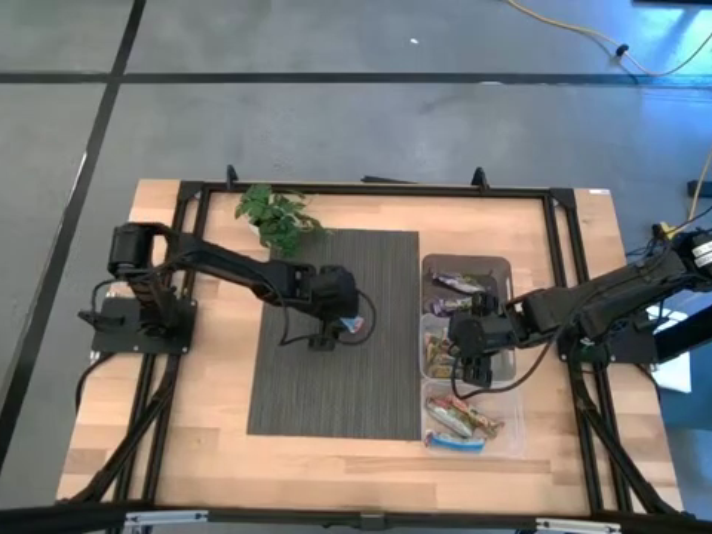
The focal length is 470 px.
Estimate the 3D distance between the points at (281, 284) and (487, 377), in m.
0.411
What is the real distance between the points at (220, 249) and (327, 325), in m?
0.317
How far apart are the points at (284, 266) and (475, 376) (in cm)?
39.8
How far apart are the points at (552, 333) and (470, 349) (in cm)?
12.9
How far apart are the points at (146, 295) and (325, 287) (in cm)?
31.2
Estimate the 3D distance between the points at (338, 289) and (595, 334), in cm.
50.1
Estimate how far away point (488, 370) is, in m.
0.872
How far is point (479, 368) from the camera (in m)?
0.865
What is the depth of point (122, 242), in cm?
69.0
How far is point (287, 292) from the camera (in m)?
0.826
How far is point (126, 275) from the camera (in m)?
0.687
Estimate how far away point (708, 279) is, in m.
0.671
